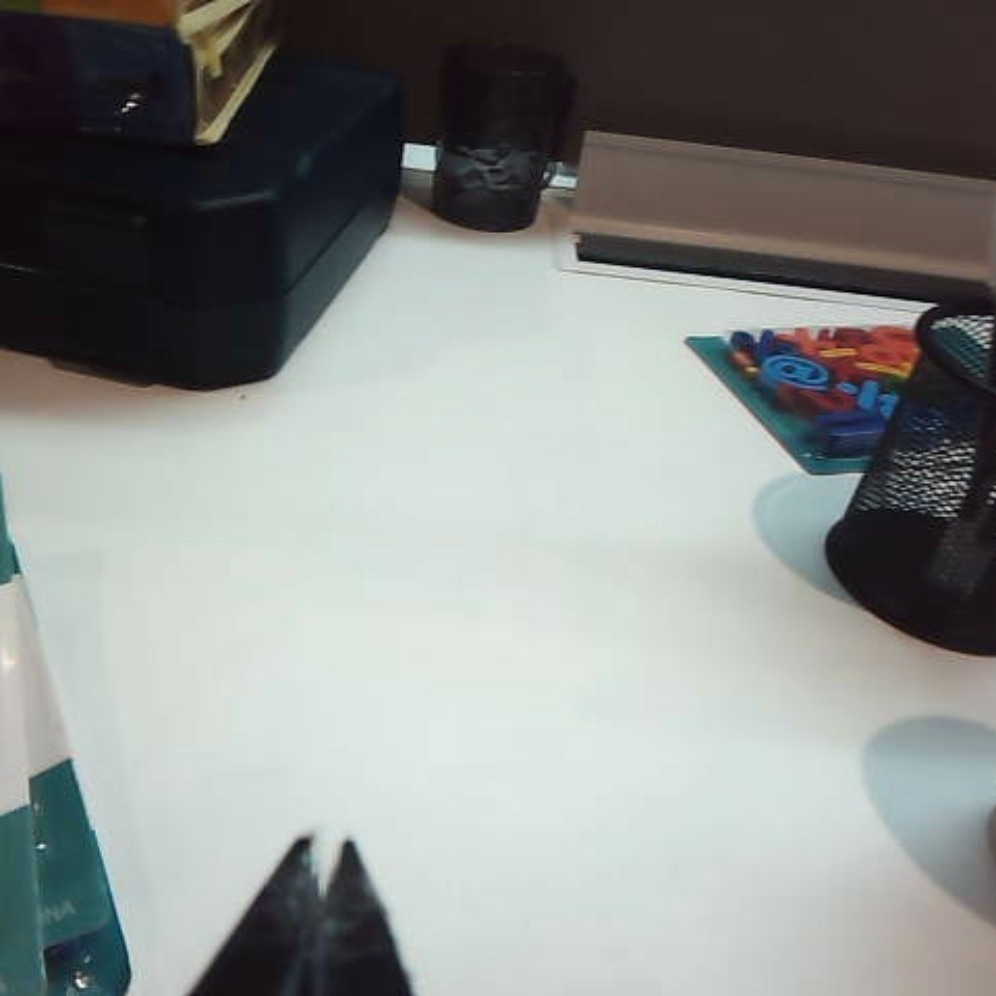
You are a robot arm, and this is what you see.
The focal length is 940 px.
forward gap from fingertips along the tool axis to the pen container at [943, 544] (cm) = 21.8
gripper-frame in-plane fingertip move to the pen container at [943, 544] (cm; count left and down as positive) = (-19.1, 9.4)
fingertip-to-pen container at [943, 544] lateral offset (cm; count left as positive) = -19.1
